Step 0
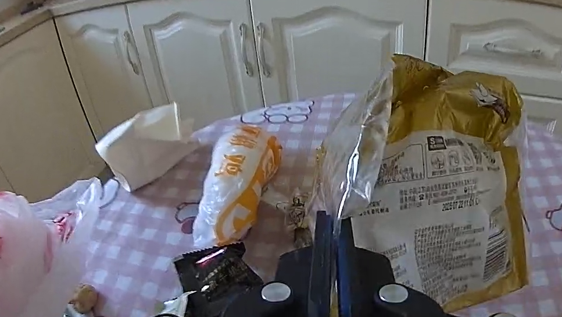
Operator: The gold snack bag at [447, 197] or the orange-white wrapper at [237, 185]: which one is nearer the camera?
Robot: gold snack bag
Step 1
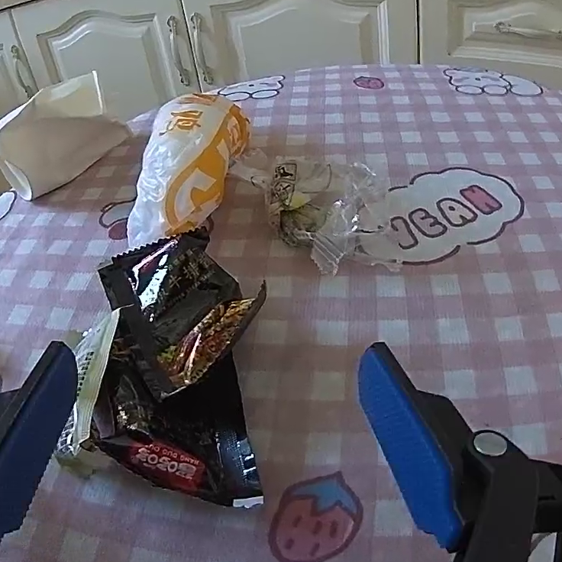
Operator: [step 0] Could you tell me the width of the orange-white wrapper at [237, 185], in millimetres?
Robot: 40
